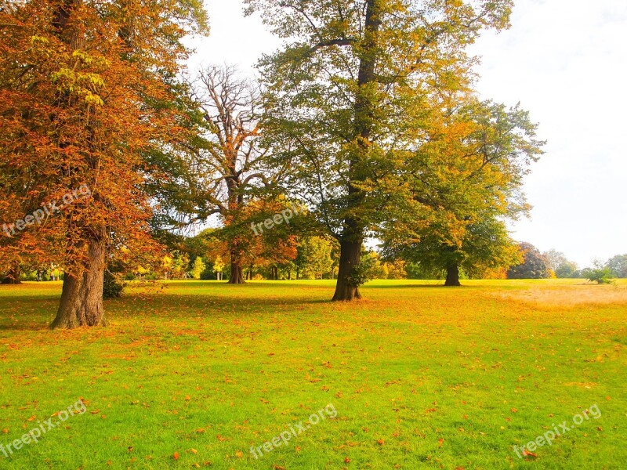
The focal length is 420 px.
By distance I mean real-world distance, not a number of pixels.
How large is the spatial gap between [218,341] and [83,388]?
4352 mm

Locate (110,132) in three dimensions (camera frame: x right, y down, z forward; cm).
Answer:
(-572, -289, 1196)

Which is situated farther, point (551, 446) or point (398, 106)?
point (398, 106)

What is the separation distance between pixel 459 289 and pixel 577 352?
74.2ft

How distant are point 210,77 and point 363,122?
68.3ft

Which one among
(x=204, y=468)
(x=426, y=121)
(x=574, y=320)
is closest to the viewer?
(x=204, y=468)

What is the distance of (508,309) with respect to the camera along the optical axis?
61.7ft

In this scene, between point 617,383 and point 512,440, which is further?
point 617,383

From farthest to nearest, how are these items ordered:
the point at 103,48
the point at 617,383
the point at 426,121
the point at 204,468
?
the point at 426,121 → the point at 103,48 → the point at 617,383 → the point at 204,468

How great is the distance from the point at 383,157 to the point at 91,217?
422 inches

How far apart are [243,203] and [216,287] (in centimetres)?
1226

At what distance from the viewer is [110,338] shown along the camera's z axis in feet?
38.0

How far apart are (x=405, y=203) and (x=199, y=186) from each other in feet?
39.4

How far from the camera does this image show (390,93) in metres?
19.1

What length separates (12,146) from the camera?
34.3ft

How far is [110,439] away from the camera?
537 centimetres

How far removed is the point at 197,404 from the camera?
6.59m

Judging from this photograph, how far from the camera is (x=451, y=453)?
5.03m

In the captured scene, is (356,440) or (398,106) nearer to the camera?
(356,440)

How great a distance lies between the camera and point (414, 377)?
320 inches

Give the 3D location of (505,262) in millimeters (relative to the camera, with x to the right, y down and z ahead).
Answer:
(16174, 2273, 35625)

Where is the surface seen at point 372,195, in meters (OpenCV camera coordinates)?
(2.50, -1.68, 17.94)

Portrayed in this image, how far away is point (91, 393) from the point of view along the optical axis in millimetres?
7137
